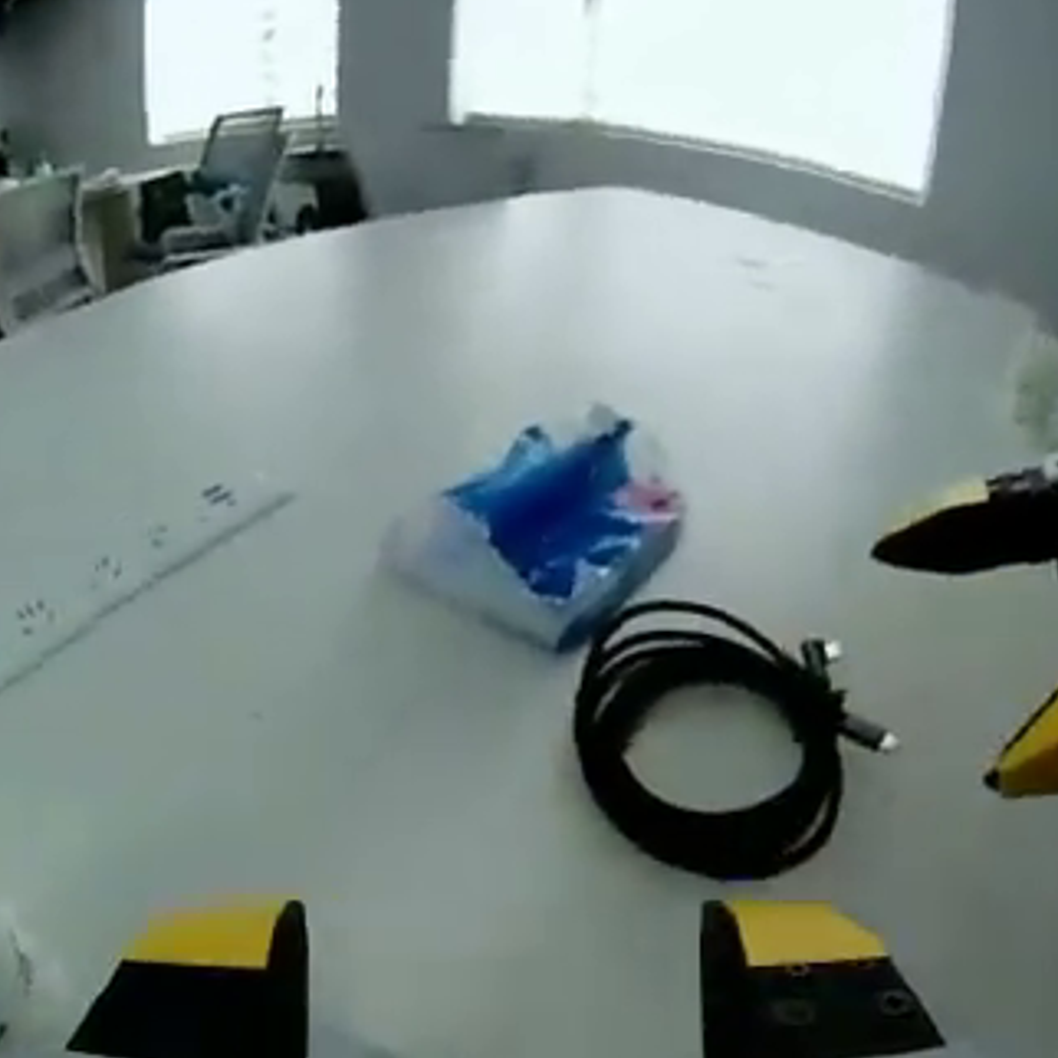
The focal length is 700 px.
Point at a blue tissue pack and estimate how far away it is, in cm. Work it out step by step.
Location: (543, 517)
Edges: (494, 463), (603, 619)
Apparent size = sqrt((603 - 494)^2 + (619 - 463)^2) = 190 px
Real size: about 8.5 cm
Depth = focal length * real size / apparent size = 700 * 8.5 / 190 = 31.3 cm
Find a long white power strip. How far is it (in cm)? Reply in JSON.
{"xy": [80, 606], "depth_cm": 29.5}
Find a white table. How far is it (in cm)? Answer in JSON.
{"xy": [336, 366], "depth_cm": 49.4}
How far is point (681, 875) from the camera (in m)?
0.208
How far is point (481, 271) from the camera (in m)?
0.689
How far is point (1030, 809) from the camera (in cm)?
21.7
